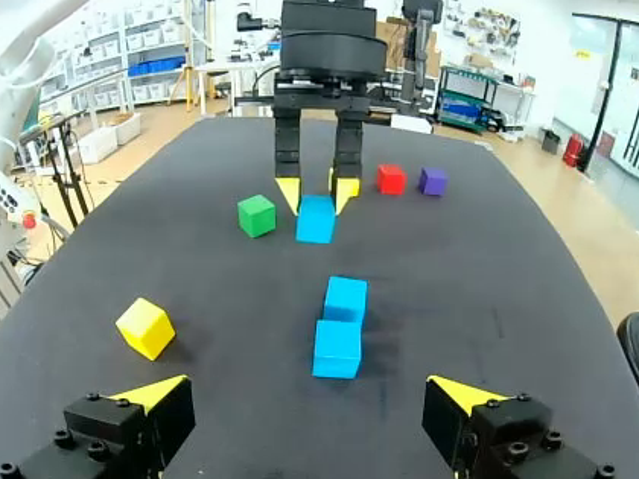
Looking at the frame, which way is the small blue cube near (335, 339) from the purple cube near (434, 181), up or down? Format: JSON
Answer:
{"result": "down"}
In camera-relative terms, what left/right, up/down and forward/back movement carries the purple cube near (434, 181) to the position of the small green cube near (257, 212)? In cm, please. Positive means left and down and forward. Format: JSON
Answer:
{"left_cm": 22.4, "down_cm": 6.4, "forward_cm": -10.1}
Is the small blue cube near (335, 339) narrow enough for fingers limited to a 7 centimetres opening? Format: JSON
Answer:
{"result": true}
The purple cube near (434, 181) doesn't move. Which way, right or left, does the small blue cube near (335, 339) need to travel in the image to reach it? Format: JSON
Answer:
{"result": "right"}
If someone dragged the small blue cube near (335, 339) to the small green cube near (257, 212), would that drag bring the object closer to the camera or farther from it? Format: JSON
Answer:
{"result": "farther"}
